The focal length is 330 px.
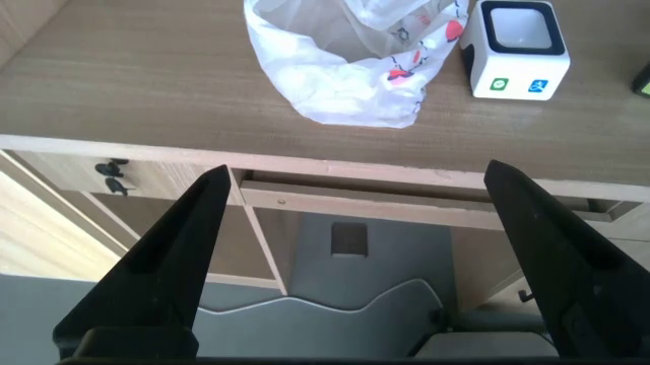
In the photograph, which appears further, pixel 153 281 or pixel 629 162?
pixel 629 162

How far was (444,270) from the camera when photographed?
102.3cm

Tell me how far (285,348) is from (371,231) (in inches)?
16.88

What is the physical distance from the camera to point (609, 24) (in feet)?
1.702

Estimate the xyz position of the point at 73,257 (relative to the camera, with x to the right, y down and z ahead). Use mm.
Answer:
(-603, 156, 793)

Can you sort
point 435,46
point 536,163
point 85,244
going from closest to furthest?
point 536,163
point 435,46
point 85,244

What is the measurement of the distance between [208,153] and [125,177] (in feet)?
0.563

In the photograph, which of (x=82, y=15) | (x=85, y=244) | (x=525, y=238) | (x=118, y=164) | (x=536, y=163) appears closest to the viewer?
(x=525, y=238)

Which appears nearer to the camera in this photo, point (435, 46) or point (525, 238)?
point (525, 238)

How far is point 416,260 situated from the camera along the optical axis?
103.9cm

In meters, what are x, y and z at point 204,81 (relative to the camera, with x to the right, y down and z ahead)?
(-0.157, -0.141, 0.429)

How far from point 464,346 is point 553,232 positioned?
960mm

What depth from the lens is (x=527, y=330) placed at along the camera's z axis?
3.054ft

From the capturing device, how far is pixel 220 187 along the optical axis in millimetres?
120

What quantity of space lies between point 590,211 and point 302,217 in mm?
788

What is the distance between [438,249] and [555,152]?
28.60 inches

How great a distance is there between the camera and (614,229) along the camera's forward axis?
17.92 inches

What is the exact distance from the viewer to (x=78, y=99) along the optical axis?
411mm

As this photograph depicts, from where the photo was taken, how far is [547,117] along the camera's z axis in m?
0.406

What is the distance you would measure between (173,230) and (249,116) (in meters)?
0.325

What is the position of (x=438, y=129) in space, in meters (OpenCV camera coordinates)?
(0.130, -0.072, 0.390)

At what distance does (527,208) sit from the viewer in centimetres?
10.1

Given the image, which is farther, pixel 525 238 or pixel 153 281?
pixel 525 238
